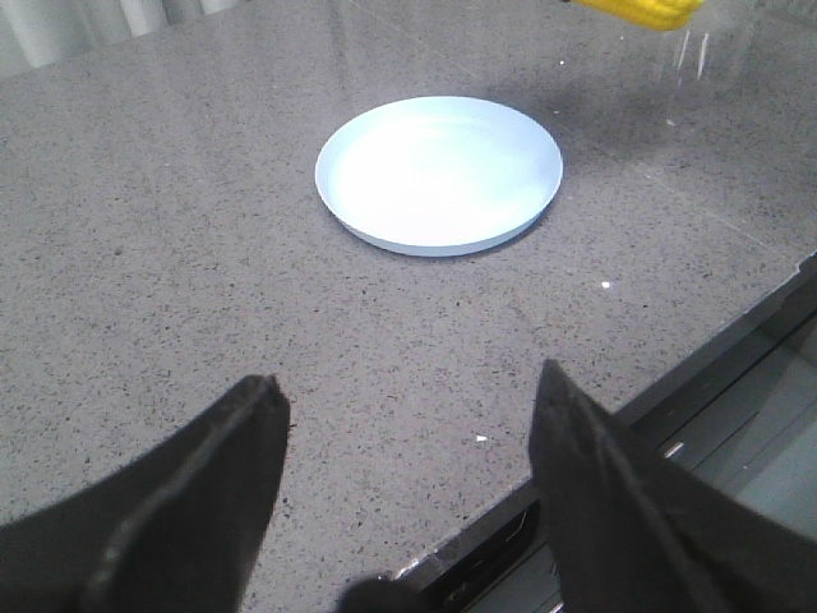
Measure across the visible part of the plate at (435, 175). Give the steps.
Physical size ≈ 17.9 cm
Edges: (315, 176), (561, 176)
Size in the image = 561 − 315 = 246 px
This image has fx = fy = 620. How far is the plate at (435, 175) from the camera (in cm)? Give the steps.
Depth = focal length × physical size ÷ size in the image = 620 × 17.9 ÷ 246 = 45.1 cm
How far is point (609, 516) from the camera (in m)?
0.086
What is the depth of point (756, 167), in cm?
47.4
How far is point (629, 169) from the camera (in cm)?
48.1
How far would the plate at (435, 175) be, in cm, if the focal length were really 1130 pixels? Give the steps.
Depth = focal length × physical size ÷ size in the image = 1130 × 17.9 ÷ 246 = 82.2 cm
